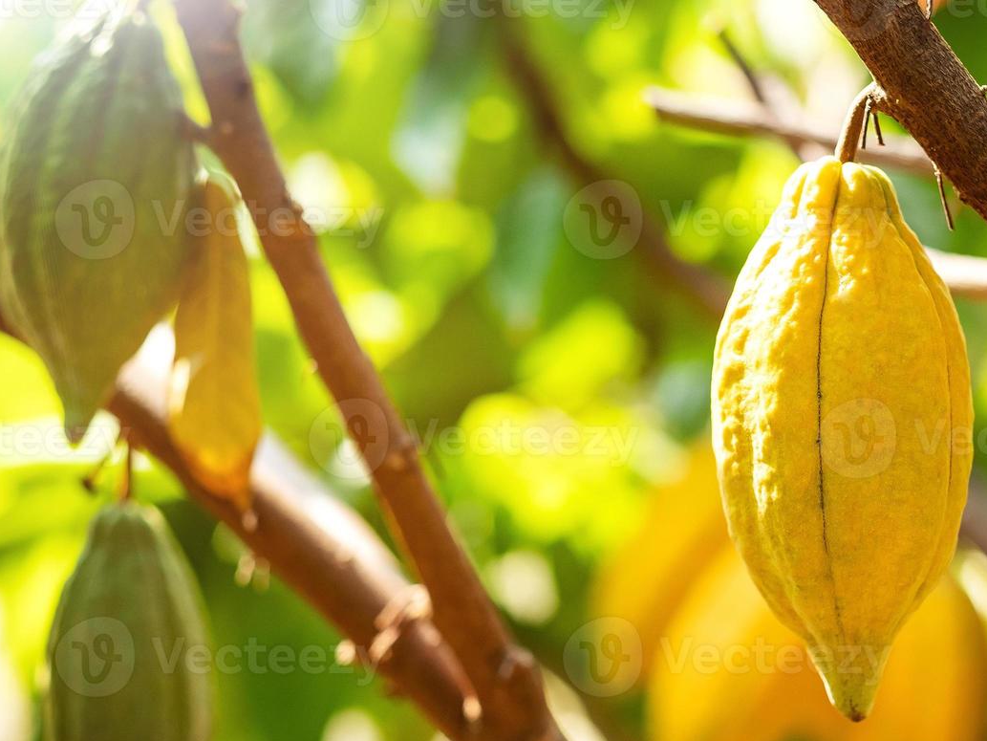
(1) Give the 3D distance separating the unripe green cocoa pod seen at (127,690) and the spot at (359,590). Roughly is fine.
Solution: Roughly 108 mm.
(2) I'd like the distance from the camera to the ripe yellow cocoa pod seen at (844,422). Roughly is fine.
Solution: Roughly 595 mm.
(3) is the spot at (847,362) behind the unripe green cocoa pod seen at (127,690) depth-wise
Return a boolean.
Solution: False
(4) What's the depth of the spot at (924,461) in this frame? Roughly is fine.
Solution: Roughly 600 mm.
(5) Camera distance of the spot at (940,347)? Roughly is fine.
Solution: Roughly 602 mm.
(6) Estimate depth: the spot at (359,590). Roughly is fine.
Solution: Roughly 829 mm.
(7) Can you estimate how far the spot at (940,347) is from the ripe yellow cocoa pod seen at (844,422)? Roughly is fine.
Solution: Roughly 39 mm.
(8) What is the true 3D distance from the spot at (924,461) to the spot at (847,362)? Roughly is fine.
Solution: Roughly 38 mm.
